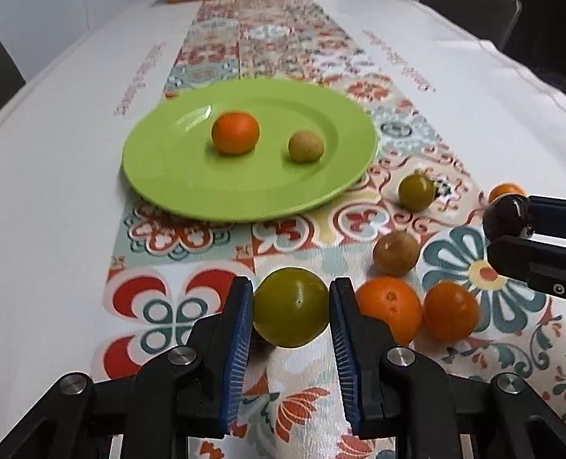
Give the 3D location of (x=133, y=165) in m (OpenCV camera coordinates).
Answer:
(-0.122, -0.050, 0.278)

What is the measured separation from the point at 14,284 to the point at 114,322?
100mm

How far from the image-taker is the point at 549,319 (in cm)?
18.8

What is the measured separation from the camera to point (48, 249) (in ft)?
0.794

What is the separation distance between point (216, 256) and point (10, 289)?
162 mm

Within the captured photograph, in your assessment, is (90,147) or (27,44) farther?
(27,44)

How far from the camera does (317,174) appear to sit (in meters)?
0.276

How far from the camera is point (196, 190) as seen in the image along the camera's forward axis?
0.875 feet

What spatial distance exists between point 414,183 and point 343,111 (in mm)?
119

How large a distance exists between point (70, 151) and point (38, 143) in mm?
68

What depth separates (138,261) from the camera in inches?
9.26

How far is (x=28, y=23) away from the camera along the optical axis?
1031 mm

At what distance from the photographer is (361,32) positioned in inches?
23.16

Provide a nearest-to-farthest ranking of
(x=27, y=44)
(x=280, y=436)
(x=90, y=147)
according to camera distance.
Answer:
(x=280, y=436) → (x=90, y=147) → (x=27, y=44)

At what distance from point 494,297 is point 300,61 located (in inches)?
16.13

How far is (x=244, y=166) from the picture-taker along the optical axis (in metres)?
0.297

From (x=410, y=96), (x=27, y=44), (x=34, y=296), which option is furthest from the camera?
(x=27, y=44)

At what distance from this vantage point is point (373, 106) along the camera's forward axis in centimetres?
37.8

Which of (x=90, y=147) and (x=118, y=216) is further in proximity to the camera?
(x=90, y=147)

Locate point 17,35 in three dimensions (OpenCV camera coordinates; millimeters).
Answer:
(-1019, -702, 971)

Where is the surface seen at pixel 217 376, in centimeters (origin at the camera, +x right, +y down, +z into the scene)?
(-1.4, 3.2, 7.4)

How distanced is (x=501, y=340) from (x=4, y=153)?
0.519 meters

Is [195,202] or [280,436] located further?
[195,202]
